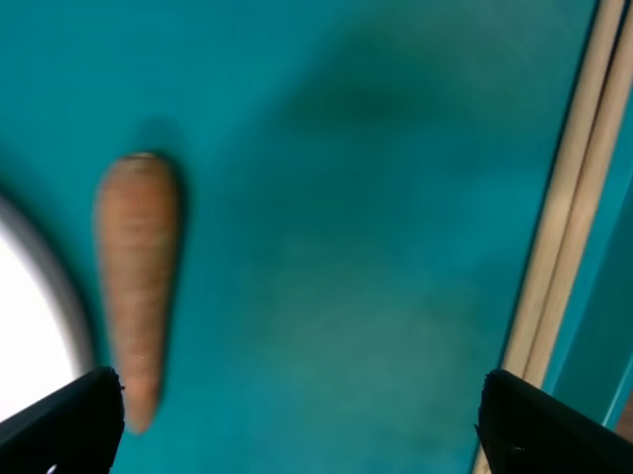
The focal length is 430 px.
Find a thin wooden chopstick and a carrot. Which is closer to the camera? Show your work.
Thin wooden chopstick: pixel (629, 46), depth ≈ 12.1 cm
Carrot: pixel (137, 195), depth ≈ 14.6 cm
Depths: 12.1 < 14.6
Answer: thin wooden chopstick
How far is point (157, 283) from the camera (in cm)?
16.1
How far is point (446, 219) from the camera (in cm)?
15.0
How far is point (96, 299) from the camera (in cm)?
19.3
